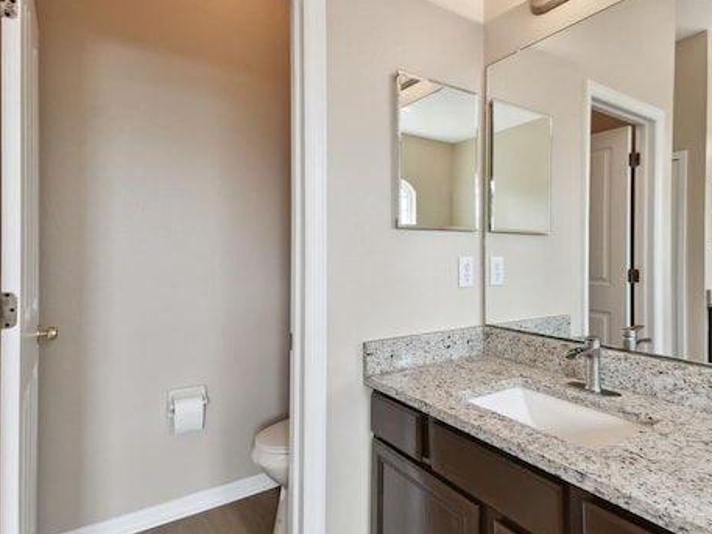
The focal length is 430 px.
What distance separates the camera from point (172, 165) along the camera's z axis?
7.15 feet

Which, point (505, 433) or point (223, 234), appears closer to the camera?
point (505, 433)

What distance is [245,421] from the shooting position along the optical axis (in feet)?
7.92

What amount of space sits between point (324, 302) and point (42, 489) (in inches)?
62.7

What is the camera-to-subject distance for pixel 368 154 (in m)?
1.46

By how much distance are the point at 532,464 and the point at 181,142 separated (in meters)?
2.08

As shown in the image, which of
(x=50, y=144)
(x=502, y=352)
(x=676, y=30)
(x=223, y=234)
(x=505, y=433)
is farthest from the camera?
(x=223, y=234)

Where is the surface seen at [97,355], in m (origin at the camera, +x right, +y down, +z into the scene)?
(-1.15, 0.40, 2.06)

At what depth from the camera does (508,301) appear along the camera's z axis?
1.69 metres

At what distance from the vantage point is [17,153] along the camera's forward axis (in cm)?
111

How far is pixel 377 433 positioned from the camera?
146 cm

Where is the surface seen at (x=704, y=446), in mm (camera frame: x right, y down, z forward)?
(751, 385, 853)

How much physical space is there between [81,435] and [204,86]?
1.74 meters

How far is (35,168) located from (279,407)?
5.34 ft

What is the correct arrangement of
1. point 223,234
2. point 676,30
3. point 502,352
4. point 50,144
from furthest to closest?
point 223,234 > point 50,144 > point 502,352 > point 676,30

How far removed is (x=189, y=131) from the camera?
2.21 metres

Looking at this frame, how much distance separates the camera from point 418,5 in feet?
5.07

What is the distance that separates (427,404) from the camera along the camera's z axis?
1.19 metres

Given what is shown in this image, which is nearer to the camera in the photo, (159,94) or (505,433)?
(505,433)

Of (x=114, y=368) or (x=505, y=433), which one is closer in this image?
(x=505, y=433)

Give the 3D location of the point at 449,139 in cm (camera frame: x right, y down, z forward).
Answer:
(37, -50, 163)

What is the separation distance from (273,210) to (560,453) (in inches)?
77.3

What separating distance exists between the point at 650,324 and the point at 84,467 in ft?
7.78
